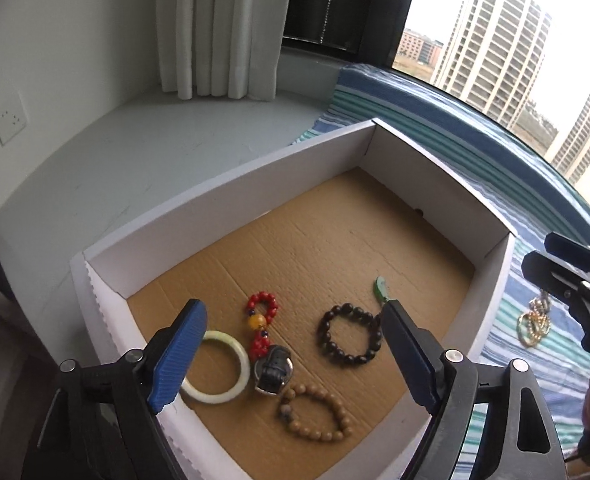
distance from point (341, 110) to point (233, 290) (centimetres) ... 53
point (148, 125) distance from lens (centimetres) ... 48
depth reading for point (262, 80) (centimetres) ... 55
